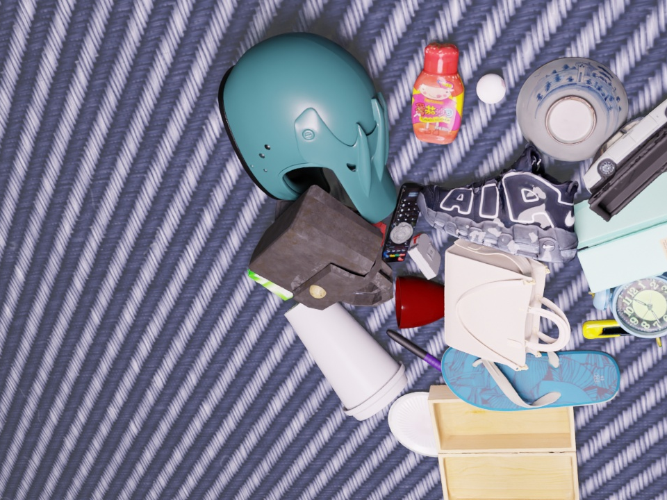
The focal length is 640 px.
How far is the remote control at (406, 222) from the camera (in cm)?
101.0
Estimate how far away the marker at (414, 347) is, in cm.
112.8
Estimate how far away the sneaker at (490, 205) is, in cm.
90.9
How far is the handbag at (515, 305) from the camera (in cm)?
96.5
